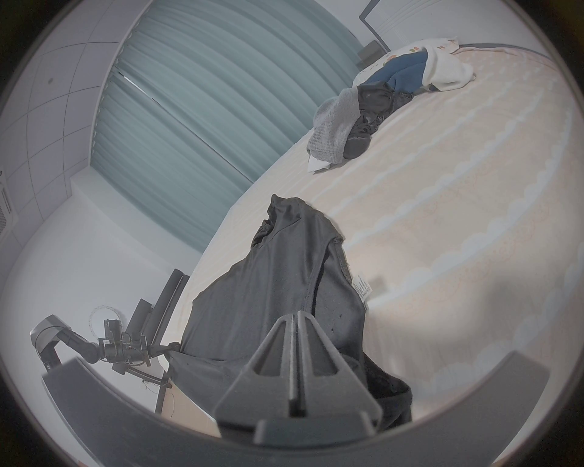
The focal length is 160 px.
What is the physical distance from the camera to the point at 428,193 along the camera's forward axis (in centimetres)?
13.4

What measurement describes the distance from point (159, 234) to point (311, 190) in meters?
2.643

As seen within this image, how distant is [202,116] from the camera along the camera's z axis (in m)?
1.219

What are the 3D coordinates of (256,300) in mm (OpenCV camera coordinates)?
(-57, 110, 245)

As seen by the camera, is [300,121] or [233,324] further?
[300,121]

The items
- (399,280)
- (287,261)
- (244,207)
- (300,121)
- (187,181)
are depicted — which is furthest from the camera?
(187,181)

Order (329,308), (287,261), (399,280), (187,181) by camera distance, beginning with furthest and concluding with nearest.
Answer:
1. (187,181)
2. (287,261)
3. (329,308)
4. (399,280)

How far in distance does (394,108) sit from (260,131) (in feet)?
4.508

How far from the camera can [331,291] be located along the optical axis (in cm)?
16.1

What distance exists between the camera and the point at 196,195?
72.78 inches

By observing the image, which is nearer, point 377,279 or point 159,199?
point 377,279

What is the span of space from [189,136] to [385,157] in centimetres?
192.0

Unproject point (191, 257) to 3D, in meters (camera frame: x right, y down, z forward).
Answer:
(-1.592, 0.370, 2.247)

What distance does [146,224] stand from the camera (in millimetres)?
1895

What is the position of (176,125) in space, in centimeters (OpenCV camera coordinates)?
(-122.9, -115.6, 123.8)

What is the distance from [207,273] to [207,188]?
4.884ft

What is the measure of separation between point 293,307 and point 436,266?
0.509 ft

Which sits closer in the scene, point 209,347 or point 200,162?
point 209,347

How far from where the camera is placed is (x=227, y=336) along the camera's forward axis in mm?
238

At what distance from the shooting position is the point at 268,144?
143.3cm

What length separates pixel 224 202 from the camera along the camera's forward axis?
189.9 cm

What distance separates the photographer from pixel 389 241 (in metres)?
0.145

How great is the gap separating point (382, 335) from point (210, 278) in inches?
23.96
